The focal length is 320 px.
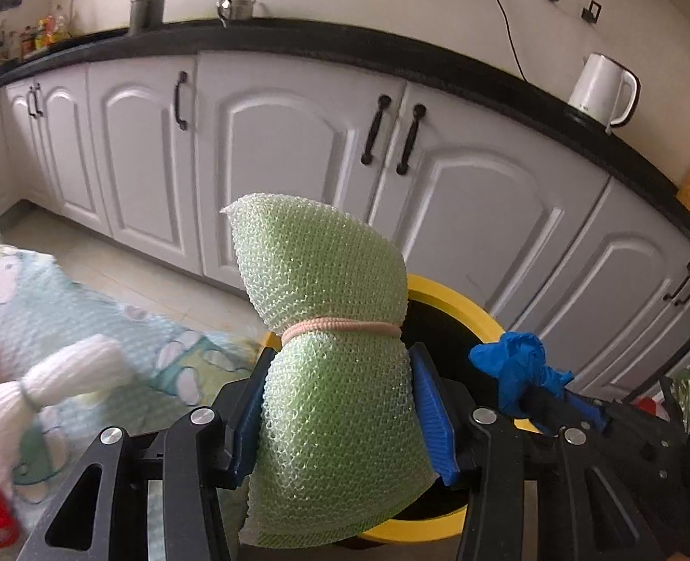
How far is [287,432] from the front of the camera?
3.08 inches

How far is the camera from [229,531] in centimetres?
12.9

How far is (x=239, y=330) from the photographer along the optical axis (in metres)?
0.859

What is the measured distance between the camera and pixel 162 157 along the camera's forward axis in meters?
0.613

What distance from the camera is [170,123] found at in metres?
0.553

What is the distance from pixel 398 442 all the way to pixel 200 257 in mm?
821

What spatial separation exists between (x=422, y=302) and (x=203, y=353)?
24.2 centimetres

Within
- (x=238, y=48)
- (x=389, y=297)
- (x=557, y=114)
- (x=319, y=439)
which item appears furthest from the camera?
(x=238, y=48)

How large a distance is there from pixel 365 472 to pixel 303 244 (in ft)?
0.234

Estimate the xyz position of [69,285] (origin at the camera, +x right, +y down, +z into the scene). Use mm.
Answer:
(-228, 5, 192)

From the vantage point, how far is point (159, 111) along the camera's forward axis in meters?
0.536

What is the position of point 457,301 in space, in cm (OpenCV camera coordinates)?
(12.8, 2.4, 34.8)

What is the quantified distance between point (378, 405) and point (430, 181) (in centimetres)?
49.4

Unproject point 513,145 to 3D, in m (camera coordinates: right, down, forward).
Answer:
(0.272, -0.218, 0.432)

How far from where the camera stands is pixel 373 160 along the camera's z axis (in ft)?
1.703

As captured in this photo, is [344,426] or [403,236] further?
[403,236]

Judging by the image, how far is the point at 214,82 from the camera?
1.572 ft

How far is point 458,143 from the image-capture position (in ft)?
1.508

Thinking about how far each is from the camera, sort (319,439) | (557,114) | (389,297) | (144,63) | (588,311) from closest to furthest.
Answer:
(319,439)
(389,297)
(557,114)
(144,63)
(588,311)

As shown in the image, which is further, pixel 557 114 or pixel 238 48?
pixel 238 48

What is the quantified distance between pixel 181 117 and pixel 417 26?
0.741 meters

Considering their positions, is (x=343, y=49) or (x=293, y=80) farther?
(x=293, y=80)

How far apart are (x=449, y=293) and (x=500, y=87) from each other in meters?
0.316
